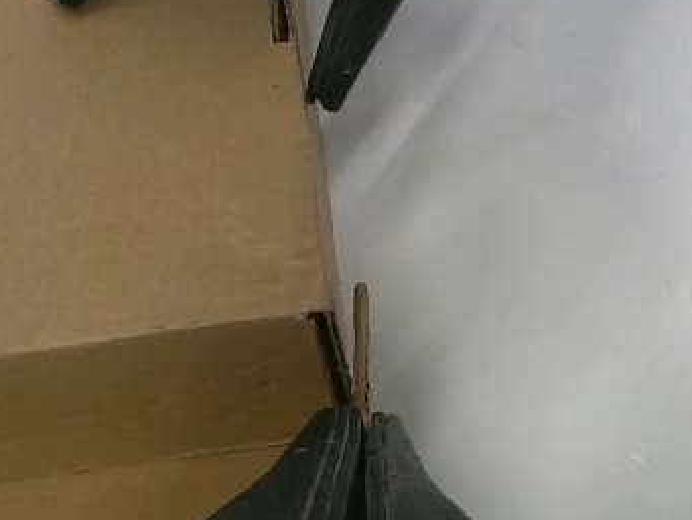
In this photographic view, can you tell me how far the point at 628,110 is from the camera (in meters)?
0.229

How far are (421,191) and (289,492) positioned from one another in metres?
0.134

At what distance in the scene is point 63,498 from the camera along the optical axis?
0.170 metres

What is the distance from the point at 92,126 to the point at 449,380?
98mm

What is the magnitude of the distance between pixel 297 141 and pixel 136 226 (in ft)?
0.110

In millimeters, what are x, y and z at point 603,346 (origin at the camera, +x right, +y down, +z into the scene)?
(64, 21, 193)

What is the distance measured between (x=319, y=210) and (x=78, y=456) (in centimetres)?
7.4

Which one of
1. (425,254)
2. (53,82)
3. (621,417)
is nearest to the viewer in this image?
(53,82)

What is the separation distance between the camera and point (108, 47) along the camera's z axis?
167mm

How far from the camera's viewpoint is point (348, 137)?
0.759 feet

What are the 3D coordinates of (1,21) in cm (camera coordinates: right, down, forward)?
(-7.1, -4.9, 17.2)

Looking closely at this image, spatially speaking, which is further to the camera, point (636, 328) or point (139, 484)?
point (636, 328)

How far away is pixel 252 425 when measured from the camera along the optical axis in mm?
166

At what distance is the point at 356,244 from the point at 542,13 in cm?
9.9

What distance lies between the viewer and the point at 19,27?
0.171 metres

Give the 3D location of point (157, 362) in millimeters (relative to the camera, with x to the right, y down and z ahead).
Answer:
(-34, 19, 144)

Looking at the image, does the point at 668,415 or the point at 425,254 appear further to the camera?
the point at 425,254

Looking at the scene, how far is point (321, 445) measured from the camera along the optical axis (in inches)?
4.66

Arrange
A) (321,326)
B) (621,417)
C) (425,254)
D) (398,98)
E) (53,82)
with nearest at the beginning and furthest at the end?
(321,326)
(53,82)
(621,417)
(425,254)
(398,98)

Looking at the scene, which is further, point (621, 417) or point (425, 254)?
point (425, 254)

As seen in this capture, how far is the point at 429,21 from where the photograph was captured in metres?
0.251

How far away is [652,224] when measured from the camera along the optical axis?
209 millimetres

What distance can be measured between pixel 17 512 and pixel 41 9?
0.106m
